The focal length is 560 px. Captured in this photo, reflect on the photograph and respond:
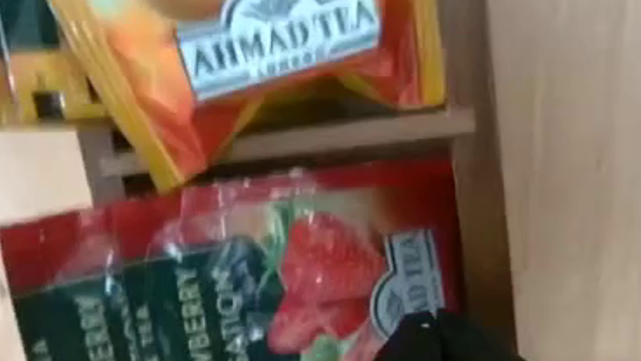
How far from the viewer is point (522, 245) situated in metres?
0.14

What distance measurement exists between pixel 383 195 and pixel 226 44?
0.04 metres

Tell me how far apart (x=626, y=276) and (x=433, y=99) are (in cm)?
7.9

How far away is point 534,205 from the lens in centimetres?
14.1

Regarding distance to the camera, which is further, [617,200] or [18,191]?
[18,191]

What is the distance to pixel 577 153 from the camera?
0.444ft

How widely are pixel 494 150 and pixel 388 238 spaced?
0.05 metres

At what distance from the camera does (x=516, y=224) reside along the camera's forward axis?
14.3cm

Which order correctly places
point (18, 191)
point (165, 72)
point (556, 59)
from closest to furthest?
1. point (165, 72)
2. point (556, 59)
3. point (18, 191)

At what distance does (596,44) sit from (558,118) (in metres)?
0.02

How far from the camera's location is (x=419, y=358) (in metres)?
0.08

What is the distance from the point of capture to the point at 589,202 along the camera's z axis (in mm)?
136

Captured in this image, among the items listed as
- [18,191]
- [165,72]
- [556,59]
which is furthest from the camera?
[18,191]

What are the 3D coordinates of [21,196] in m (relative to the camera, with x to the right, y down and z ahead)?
(-0.092, 0.006, 0.183)

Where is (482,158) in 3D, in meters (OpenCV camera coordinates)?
(0.042, -0.006, 0.143)

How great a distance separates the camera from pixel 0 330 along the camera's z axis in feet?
0.65

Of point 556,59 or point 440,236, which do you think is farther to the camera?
point 556,59

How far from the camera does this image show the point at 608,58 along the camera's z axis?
130mm

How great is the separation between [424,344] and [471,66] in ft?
0.26

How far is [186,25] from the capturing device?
0.315ft

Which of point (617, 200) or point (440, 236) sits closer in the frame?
point (440, 236)

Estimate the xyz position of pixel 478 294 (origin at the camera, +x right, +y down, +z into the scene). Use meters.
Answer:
(0.044, 0.031, 0.149)
